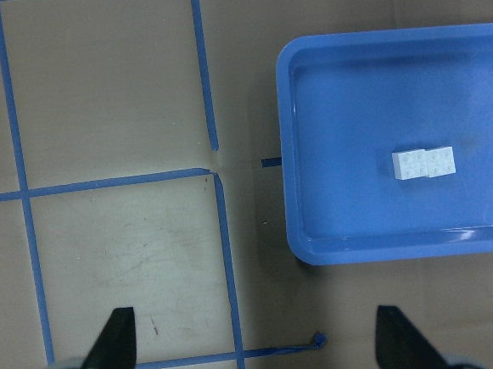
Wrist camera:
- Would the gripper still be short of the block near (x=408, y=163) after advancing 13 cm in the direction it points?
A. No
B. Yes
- B. Yes
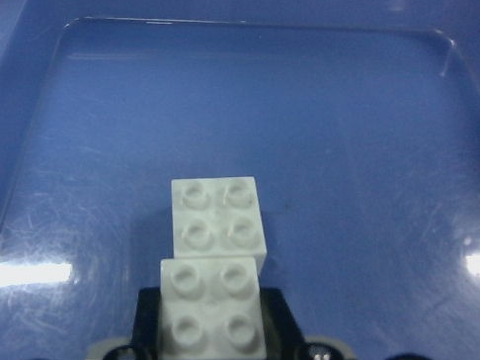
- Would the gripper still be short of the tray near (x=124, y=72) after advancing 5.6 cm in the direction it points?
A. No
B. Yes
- B. Yes
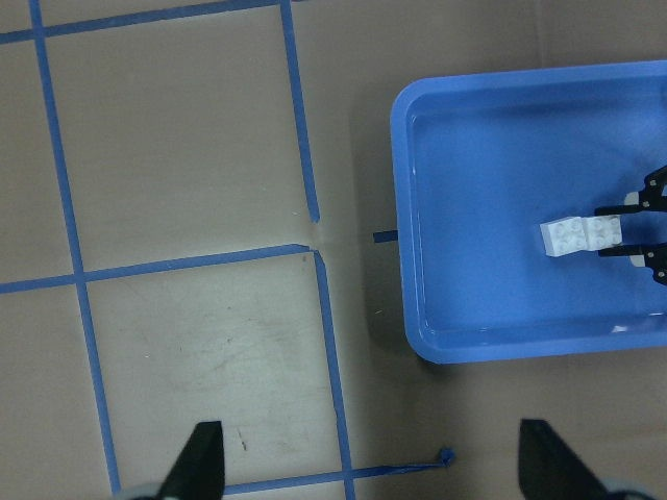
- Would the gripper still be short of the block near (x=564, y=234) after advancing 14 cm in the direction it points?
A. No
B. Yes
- B. Yes
